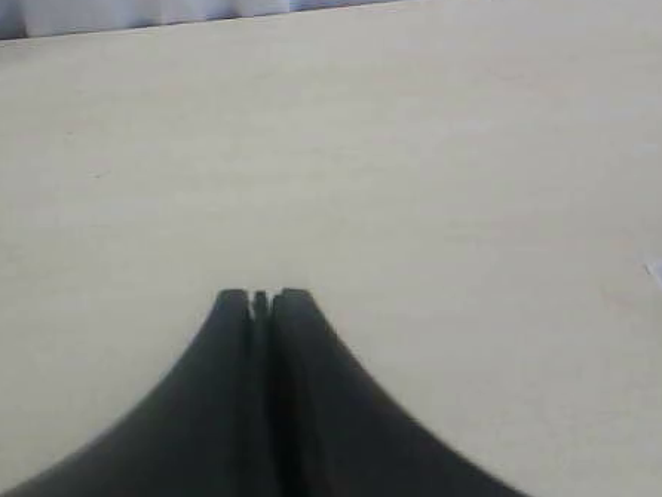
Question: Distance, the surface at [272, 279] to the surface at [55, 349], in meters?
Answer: 0.123 m.

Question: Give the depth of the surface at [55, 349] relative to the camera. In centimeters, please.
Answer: 36.8 cm.

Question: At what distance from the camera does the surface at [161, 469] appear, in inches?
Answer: 2.6 in.

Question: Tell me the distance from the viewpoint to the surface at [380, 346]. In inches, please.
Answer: 13.9 in.

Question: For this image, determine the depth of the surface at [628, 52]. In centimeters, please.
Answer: 56.4 cm.

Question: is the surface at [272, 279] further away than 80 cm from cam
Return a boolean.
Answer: False

